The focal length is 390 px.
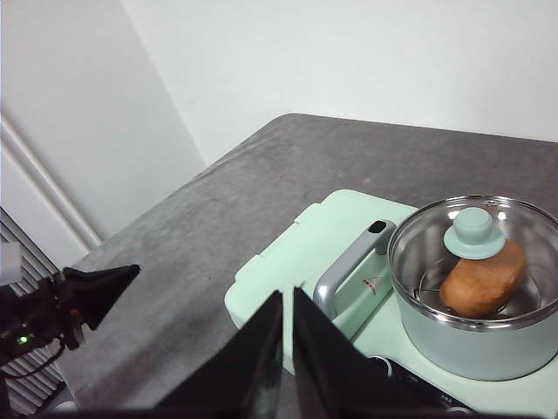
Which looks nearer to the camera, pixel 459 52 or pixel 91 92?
pixel 459 52

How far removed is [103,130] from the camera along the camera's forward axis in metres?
1.47

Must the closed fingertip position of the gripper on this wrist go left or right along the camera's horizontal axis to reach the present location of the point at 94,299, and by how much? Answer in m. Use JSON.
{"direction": "left", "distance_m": 0.216}

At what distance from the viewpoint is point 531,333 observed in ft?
1.03

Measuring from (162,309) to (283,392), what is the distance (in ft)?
0.91

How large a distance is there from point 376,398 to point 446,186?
0.67 metres

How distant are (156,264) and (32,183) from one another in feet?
2.93

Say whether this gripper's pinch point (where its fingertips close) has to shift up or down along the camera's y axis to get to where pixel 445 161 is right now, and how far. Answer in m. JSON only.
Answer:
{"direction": "up", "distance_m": 0.115}

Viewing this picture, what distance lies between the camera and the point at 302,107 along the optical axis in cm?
110.4

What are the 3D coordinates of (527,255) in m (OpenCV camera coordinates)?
(0.227, 0.044, 0.371)

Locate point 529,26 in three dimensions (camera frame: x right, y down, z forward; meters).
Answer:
(0.377, -0.281, 0.608)

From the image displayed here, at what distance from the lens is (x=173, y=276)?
717mm

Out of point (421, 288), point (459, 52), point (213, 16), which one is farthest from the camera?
point (213, 16)

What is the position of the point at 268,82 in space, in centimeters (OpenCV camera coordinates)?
(-4.9, -36.4, 113.8)

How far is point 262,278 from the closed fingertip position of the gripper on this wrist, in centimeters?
39.4

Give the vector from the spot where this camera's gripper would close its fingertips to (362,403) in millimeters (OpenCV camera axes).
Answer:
(12, 3, -56)

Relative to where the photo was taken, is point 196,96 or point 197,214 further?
point 196,96

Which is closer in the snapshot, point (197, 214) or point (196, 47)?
point (197, 214)

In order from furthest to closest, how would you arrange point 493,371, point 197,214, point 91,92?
point 91,92 > point 197,214 > point 493,371

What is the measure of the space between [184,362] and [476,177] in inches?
21.62

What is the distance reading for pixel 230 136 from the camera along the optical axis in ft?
4.89

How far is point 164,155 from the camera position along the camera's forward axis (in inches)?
65.15

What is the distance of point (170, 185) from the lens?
1716mm

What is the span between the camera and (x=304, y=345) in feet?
0.31

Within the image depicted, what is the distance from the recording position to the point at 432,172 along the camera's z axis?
720 millimetres

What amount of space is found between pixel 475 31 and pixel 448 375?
571 millimetres

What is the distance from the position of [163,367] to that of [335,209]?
334mm
